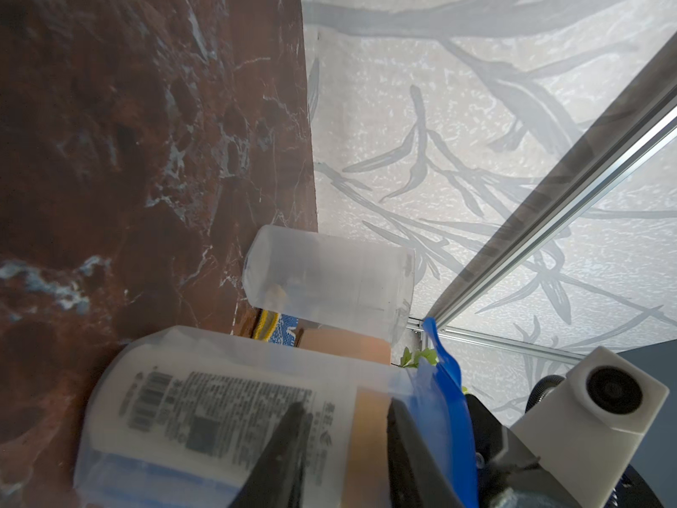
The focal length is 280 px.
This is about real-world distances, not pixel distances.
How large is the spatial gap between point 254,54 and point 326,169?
295 millimetres

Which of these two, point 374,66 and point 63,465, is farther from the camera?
point 374,66

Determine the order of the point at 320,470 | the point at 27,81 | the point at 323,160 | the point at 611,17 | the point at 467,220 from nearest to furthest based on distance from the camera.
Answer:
1. the point at 27,81
2. the point at 320,470
3. the point at 611,17
4. the point at 323,160
5. the point at 467,220

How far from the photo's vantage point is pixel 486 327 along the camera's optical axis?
0.927 meters

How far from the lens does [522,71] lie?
0.308 meters

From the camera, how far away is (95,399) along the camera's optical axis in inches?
4.46

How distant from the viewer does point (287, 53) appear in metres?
0.252

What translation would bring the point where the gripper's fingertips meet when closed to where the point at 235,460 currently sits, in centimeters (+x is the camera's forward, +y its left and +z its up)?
(1.0, 4.0, -2.1)

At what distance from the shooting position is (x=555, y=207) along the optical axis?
1.365 feet

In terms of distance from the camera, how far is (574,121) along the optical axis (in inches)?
13.41

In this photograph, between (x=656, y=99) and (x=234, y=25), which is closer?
(x=234, y=25)

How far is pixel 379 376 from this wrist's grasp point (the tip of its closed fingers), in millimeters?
38

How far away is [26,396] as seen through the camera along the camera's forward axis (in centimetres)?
9.1

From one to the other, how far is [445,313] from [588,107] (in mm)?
588

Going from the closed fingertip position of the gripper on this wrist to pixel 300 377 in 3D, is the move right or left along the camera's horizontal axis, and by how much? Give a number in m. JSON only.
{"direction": "left", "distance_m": 0.018}

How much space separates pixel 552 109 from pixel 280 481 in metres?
0.437

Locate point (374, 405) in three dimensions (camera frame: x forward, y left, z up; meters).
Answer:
(0.114, -0.014, -0.057)

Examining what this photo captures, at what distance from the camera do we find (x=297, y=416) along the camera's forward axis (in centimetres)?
8.5

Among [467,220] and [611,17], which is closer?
[611,17]

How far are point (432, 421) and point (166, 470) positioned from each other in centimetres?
10.2

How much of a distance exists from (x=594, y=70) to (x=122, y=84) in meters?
0.415

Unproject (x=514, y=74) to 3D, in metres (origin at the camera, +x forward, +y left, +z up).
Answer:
(0.312, -0.196, 0.188)

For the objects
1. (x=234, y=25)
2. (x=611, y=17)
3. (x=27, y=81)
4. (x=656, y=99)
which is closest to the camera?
(x=27, y=81)

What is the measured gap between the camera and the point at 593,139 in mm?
352

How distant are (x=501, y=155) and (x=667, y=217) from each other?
0.946 ft

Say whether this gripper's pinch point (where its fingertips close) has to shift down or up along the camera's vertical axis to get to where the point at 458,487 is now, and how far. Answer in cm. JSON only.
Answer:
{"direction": "down", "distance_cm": 2.4}

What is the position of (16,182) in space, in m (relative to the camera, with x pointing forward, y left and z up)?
(0.079, 0.087, 0.018)
